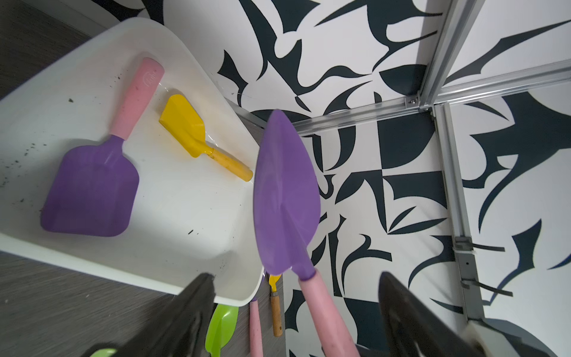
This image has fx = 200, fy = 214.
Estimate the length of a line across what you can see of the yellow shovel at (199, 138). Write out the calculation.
Actual size ≈ 15.2 cm
Opposite edges: (166, 104), (231, 172)
Apparent size = √((231 − 166)² + (172 − 104)²) = 94 px
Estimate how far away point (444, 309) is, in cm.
46.6
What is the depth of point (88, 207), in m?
0.198
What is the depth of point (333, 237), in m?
0.595
